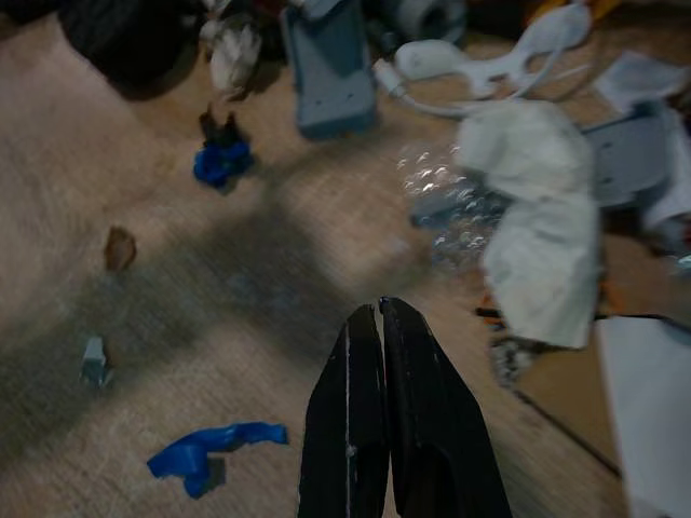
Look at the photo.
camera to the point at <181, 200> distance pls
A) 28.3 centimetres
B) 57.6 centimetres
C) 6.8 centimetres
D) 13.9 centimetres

A

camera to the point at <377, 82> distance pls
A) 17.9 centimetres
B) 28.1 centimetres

B

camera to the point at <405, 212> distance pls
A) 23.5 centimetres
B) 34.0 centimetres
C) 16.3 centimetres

A

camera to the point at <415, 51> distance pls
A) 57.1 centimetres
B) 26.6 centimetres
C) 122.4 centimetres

B

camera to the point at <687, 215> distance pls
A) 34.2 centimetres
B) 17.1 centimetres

B

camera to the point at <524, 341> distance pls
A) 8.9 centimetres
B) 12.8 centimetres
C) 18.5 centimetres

C

